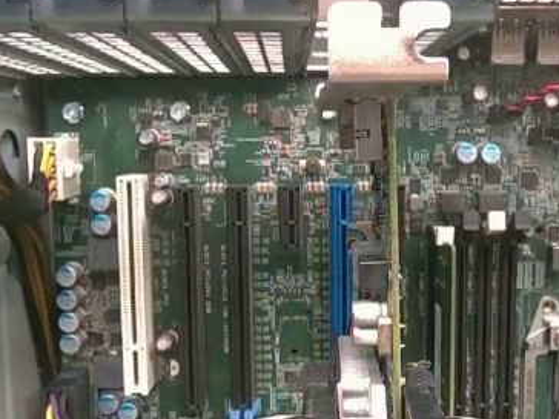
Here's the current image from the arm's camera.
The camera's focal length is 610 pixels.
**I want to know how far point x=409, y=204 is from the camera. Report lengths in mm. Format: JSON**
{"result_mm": 244}

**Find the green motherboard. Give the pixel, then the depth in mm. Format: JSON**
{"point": [257, 158], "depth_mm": 244}

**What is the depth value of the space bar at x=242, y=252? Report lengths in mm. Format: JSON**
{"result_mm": null}

